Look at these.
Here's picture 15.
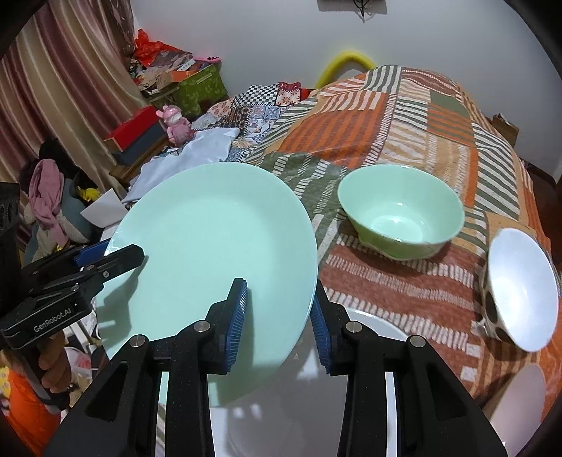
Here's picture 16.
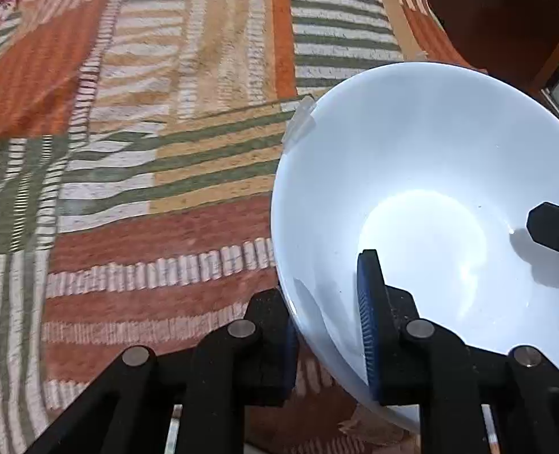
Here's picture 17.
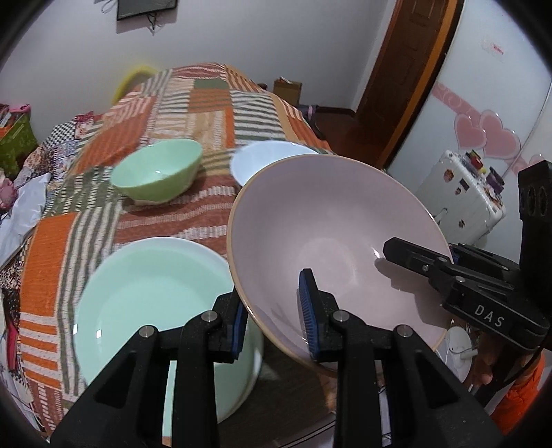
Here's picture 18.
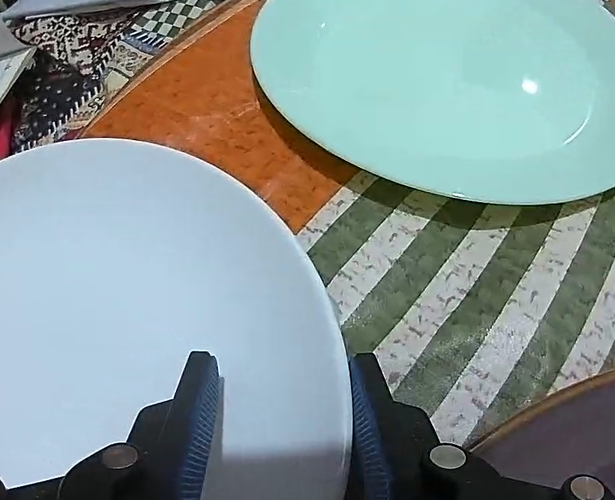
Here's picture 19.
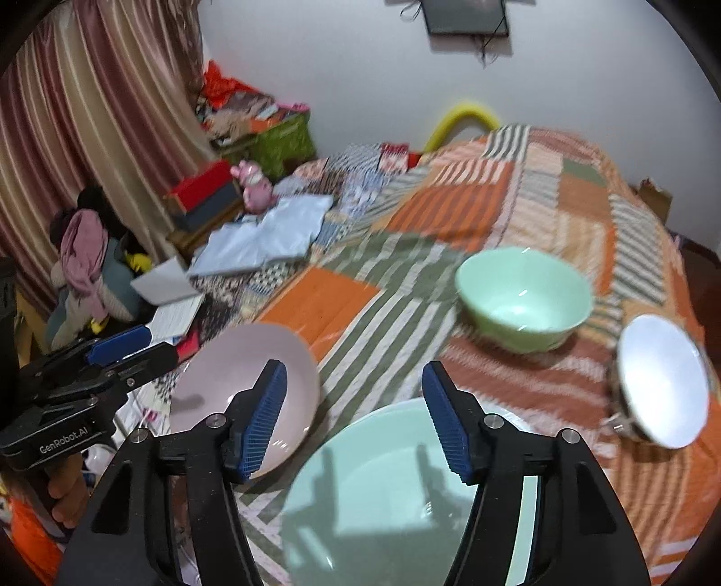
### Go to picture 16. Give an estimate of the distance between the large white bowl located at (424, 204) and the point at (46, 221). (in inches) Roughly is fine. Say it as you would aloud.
ten inches

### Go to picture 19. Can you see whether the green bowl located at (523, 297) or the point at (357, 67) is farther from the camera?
the point at (357, 67)

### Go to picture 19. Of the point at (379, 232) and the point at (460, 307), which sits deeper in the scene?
the point at (379, 232)

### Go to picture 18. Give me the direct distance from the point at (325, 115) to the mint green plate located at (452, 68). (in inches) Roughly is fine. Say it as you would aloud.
three inches

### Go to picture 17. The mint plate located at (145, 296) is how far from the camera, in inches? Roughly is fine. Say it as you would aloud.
seven inches

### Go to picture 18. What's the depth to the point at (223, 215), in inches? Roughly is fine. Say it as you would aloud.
six inches

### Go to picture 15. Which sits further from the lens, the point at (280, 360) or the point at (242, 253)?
the point at (242, 253)

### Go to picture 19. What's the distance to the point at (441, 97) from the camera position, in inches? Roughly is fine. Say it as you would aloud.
forty-five inches

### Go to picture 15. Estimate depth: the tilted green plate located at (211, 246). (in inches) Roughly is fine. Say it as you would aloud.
six inches

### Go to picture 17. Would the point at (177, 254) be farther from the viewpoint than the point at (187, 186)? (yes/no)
no

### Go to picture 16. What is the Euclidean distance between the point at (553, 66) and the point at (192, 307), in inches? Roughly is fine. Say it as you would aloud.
fifty-four inches

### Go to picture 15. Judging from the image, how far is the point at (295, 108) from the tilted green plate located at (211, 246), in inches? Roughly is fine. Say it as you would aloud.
twenty-one inches

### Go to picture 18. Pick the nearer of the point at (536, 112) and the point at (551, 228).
the point at (551, 228)

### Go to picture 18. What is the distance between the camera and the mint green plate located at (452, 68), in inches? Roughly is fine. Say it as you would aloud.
seven inches

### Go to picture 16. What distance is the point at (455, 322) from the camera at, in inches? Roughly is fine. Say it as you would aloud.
five inches

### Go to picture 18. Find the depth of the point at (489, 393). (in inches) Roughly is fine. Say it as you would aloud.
five inches

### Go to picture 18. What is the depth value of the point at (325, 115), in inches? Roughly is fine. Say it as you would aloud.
six inches

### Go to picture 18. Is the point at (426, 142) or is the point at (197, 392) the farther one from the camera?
the point at (426, 142)

